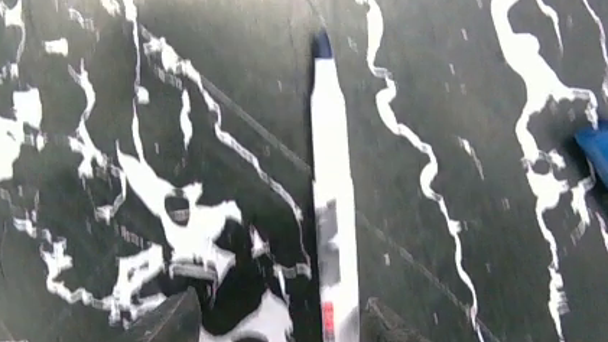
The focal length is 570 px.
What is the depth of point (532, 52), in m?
0.145
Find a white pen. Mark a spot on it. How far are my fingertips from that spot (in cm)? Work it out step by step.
Where the fingertips would meet: pixel (276, 306), depth ≈ 14.9 cm
White pen: pixel (332, 188), depth ≈ 14.3 cm
Forward = object depth − fingertip depth = 14.3 − 14.9 = -0.6 cm
Right of the fingertips ≈ 1.4 cm
Down from the fingertips ≈ -3.1 cm
Straight-line distance = √(forward² + right² + down²) = √((-0.6)² + 1.4² + (-3.1)²) = 3.5 cm
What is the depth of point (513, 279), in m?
0.166
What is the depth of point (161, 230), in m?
0.143
